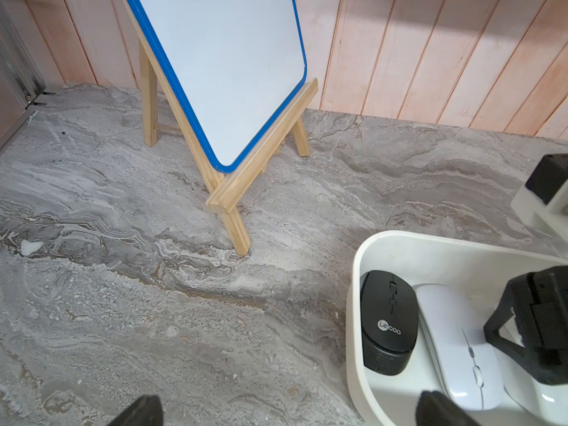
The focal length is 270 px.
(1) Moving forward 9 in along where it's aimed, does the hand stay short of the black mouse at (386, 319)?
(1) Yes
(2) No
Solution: 2
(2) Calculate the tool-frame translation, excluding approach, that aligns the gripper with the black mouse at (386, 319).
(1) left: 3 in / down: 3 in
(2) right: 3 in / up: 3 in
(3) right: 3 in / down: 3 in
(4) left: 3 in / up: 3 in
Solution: 3
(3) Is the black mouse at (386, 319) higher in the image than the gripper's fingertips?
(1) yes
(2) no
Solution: 1
